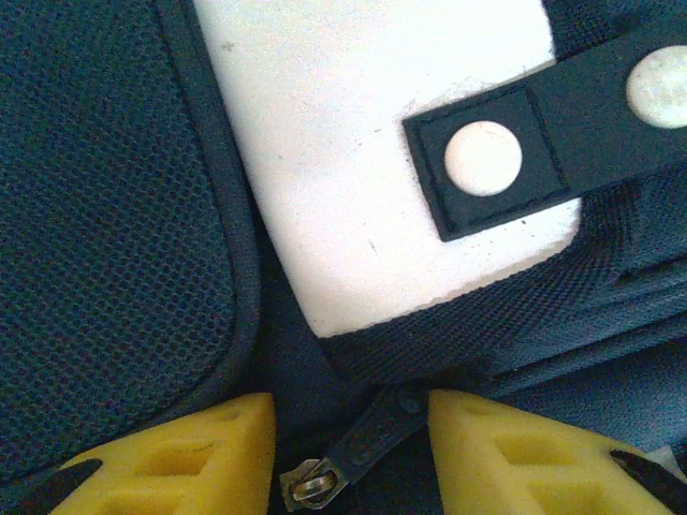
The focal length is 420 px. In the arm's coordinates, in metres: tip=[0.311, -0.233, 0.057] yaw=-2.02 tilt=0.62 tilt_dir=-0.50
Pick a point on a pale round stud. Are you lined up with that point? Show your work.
Pale round stud: at (483, 158)
Where the gripper would land if lowered straight down: (355, 411)
Offset right in the picture ≈ 0.024 m
Offset up in the picture ≈ 0.048 m
Picture right, in the arm's axes = (cos(yaw), sin(yaw)) = (cos(-2.02), sin(-2.02)) = (-0.434, -0.901)
Picture up, in the arm's axes = (-sin(yaw), cos(yaw)) = (0.901, -0.434)
Move = offset right · picture right + offset up · picture up = 0.024 · (-0.434, -0.901) + 0.048 · (0.901, -0.434) = (0.033, -0.042) m
New position = tip + move = (0.311, -0.233) + (0.033, -0.042) = (0.344, -0.275) m
Length of the move = √(0.033² + (-0.042)²) = 0.053 m
Lined up (within 0.02 m)? 0.053 ≥ 0.02, so no
